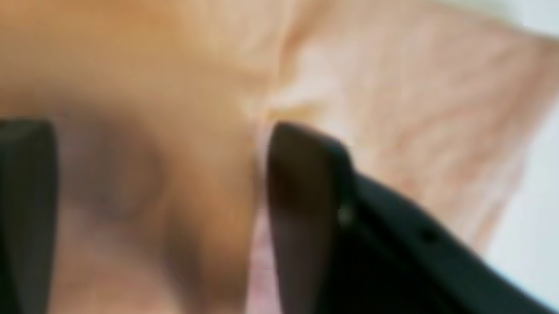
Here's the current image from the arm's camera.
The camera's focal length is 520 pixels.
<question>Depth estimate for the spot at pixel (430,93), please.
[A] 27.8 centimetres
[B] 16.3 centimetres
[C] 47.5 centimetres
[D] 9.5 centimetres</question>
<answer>[B] 16.3 centimetres</answer>
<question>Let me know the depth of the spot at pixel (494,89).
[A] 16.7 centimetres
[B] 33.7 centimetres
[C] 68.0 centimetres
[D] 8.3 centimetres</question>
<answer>[A] 16.7 centimetres</answer>
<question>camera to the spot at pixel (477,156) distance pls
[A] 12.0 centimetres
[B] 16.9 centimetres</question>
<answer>[B] 16.9 centimetres</answer>
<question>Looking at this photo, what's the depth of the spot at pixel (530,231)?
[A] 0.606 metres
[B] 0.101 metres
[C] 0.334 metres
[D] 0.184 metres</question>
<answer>[D] 0.184 metres</answer>
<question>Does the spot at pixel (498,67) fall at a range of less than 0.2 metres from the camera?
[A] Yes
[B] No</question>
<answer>[A] Yes</answer>
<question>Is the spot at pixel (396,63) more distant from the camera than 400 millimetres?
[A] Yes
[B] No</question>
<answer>[B] No</answer>
